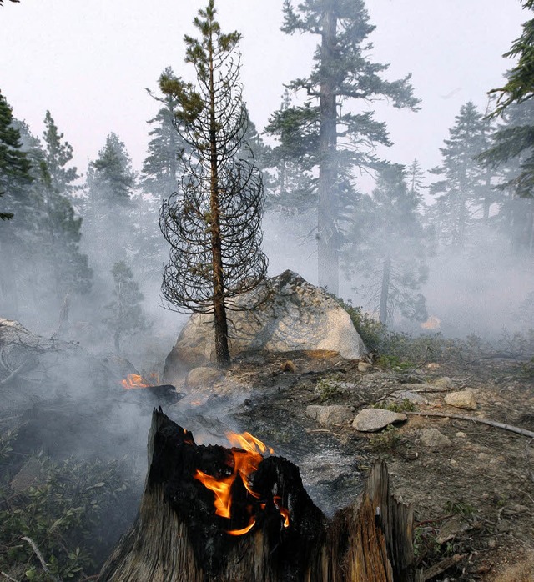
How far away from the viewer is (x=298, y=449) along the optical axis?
5.84 meters

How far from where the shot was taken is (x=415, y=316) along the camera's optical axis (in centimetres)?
3312

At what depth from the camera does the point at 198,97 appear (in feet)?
31.6

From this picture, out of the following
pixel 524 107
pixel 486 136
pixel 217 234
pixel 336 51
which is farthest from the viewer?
pixel 486 136

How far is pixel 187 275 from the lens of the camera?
10.7 m

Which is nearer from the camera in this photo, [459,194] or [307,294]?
[307,294]

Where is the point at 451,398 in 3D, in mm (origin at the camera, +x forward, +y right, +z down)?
(6695, 3639, 2127)

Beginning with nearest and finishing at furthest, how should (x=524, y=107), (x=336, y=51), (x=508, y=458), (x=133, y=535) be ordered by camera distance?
(x=133, y=535), (x=508, y=458), (x=336, y=51), (x=524, y=107)

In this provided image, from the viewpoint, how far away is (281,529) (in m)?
2.45

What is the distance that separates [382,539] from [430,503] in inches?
87.3

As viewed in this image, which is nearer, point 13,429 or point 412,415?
point 13,429

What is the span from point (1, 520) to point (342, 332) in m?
9.23

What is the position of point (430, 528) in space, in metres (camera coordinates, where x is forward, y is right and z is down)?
(3.40, 1.63, 2.38)

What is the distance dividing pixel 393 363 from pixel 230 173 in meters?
7.34

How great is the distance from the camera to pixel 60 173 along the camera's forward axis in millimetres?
29922

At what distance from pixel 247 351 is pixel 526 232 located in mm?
37980

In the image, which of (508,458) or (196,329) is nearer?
(508,458)

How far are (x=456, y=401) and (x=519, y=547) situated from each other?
3.71m

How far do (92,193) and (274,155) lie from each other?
35.4 metres

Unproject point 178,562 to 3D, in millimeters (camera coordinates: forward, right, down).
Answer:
(2613, -676, 2087)

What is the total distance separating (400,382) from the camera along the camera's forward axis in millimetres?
8344

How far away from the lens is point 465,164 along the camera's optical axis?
4588 centimetres

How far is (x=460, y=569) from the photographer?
3.00 m
